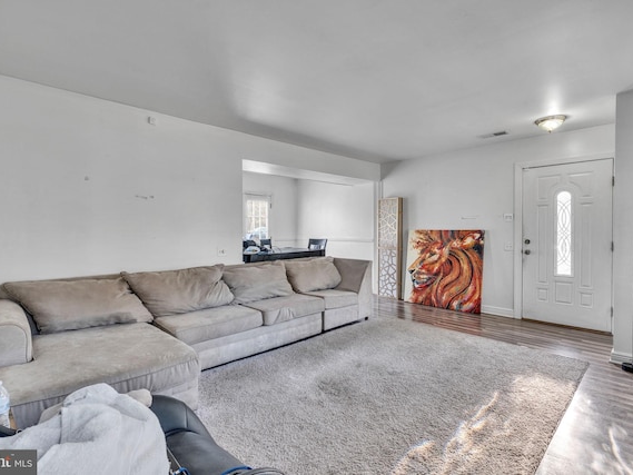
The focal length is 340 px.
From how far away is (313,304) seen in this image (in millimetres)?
3822

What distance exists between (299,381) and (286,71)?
246cm

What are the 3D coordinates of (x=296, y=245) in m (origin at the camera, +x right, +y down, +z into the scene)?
(-0.50, 0.19, 8.57)

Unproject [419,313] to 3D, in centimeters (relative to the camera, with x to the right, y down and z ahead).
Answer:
(151, 110, 502)

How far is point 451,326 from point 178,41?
413 centimetres

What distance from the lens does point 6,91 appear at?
276cm

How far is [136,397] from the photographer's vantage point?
1.41 metres

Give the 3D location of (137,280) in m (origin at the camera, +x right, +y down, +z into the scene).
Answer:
(-1.64, 0.40, 3.14)

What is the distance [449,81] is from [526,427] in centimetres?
260

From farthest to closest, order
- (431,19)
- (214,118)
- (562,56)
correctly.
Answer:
(214,118) → (562,56) → (431,19)

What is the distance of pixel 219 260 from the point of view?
13.6ft

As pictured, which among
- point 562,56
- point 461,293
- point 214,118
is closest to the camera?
point 562,56

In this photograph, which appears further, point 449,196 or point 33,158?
point 449,196

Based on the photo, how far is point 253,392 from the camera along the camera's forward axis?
2.59m

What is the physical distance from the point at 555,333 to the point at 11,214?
567 cm

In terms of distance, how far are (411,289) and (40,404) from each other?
5034 millimetres

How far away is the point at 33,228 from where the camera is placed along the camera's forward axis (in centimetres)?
288

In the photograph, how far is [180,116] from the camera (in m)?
3.72

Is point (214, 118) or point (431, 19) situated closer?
point (431, 19)

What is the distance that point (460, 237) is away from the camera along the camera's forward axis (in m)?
5.29

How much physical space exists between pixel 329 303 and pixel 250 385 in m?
1.53

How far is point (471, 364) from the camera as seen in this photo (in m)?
3.11

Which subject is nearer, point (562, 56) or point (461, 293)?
point (562, 56)
